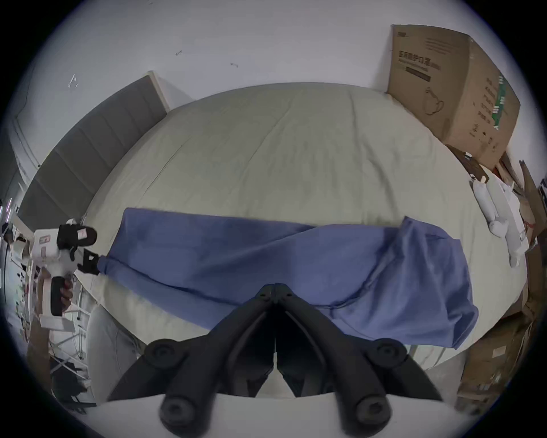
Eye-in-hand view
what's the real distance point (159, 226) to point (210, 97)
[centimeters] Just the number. 92.2
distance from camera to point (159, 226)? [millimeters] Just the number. 247
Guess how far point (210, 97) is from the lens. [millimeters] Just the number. 754
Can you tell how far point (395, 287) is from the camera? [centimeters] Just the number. 13.1
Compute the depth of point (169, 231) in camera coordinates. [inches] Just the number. 9.3
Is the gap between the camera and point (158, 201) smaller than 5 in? No.
